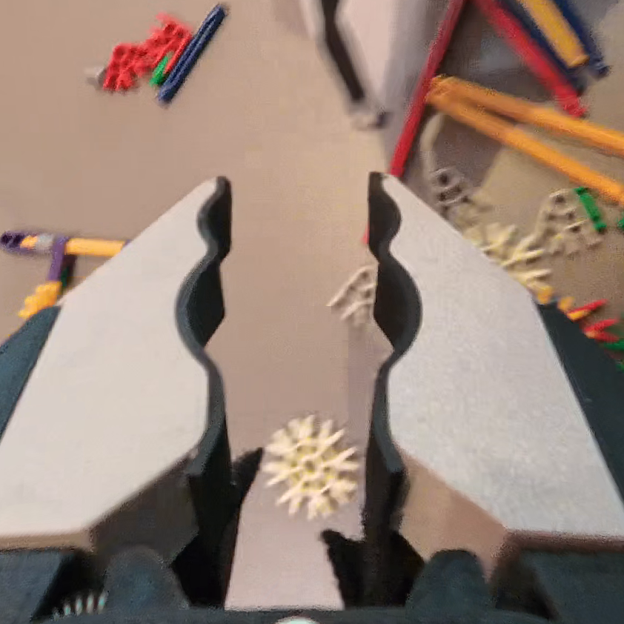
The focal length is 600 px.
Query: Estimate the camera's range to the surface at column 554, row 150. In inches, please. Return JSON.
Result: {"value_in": 8.8}
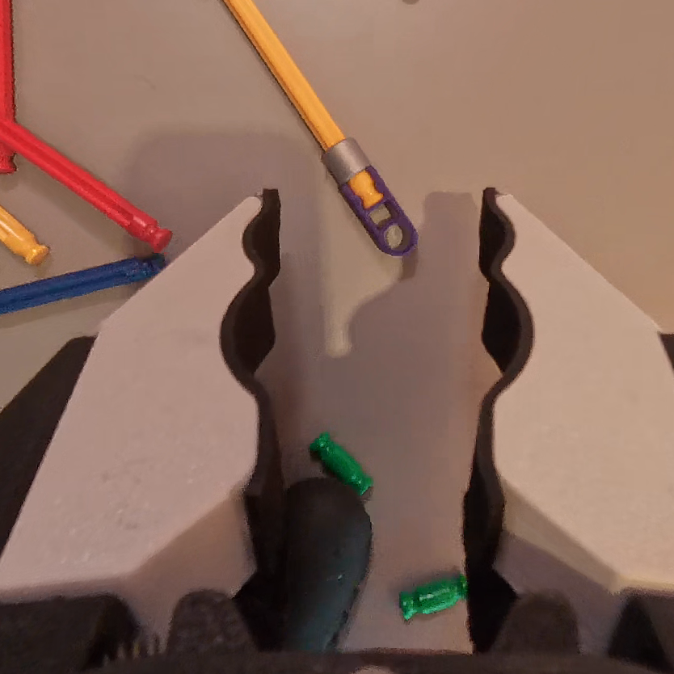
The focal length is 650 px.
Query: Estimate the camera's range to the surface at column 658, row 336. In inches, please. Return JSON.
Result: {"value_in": 3.5}
